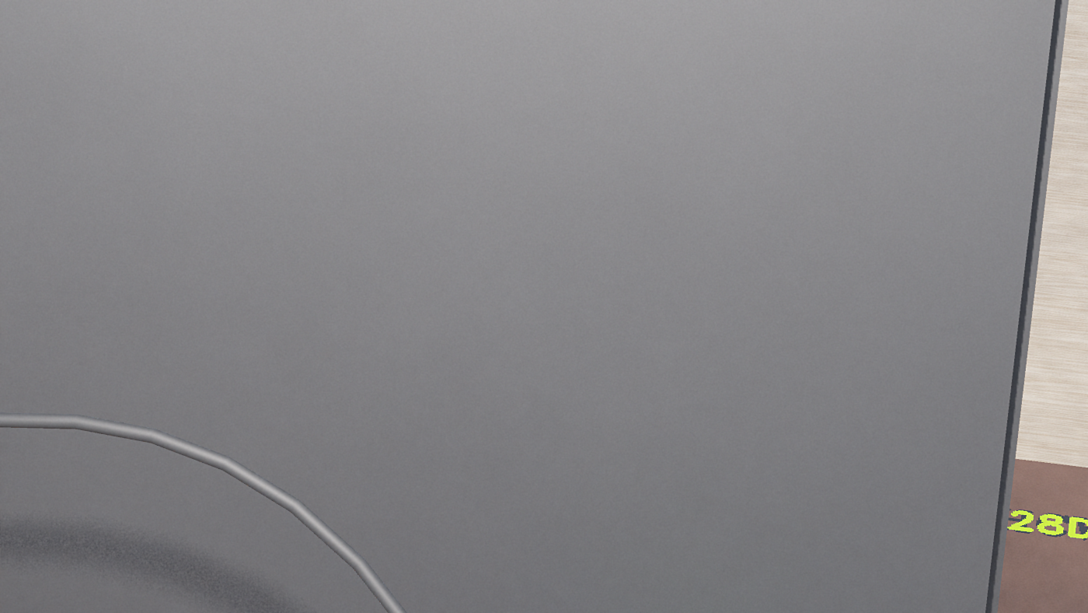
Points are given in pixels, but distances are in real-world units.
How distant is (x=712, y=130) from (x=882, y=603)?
0.159m

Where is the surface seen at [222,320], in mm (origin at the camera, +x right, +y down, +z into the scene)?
(-91, 4, 938)

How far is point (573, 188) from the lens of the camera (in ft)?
2.953

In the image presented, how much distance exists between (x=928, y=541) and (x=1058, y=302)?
2136 millimetres

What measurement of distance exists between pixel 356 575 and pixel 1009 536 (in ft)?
1.169

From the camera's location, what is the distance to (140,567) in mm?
986

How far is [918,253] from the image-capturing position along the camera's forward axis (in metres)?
0.895

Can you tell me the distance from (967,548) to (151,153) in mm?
256

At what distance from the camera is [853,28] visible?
86.4 centimetres

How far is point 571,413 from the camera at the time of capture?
36.88 inches

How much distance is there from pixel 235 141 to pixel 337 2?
2.10 inches

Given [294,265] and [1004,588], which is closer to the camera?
[294,265]

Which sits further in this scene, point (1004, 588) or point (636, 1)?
point (1004, 588)

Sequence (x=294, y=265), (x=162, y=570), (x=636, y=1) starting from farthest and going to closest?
(x=162, y=570)
(x=294, y=265)
(x=636, y=1)

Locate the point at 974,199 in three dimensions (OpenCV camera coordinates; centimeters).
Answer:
(11.5, -2.9, 88.4)

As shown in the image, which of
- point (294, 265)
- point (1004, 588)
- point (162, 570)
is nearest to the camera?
point (294, 265)

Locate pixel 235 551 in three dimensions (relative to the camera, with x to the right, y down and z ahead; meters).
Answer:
(-0.092, 0.072, 0.978)

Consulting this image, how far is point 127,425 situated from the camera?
0.874 metres

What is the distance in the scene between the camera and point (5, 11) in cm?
89.8

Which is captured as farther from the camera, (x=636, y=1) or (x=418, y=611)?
(x=418, y=611)

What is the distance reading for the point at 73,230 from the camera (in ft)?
3.051

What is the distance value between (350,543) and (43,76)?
0.168 meters

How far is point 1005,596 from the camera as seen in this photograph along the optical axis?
1213mm
